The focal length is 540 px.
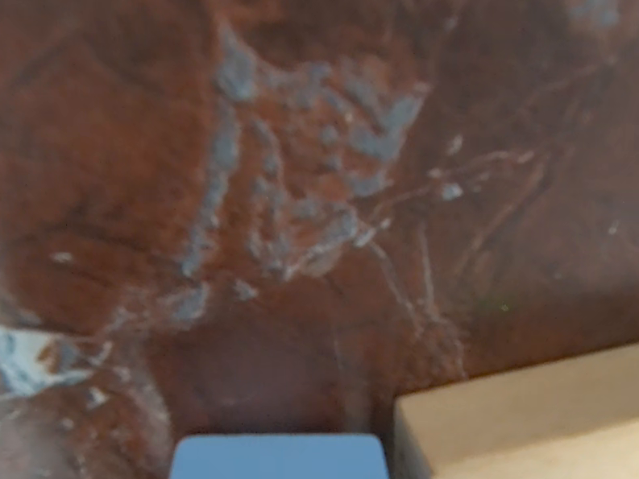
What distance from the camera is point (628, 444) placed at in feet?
0.256

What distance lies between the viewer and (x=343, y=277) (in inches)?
2.83

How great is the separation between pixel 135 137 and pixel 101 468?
46 millimetres

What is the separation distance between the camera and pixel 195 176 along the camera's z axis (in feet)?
0.202

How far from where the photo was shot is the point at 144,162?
0.059 meters

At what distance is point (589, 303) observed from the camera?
0.085m

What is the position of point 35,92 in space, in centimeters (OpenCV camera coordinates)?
(-2.9, -1.4, 5.4)

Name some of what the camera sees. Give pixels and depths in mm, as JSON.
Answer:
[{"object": "tan block", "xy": [635, 435], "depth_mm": 77}]

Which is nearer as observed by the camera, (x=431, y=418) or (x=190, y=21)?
(x=190, y=21)

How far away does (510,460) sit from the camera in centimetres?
7.3

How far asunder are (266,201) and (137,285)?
18 millimetres

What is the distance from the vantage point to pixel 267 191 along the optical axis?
0.211 feet

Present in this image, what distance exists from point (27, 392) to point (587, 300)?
0.265ft

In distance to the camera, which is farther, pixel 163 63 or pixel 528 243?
pixel 528 243

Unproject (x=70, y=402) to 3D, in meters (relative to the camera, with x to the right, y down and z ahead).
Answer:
(-0.034, 0.021, 0.069)

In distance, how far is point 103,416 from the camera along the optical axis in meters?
0.071
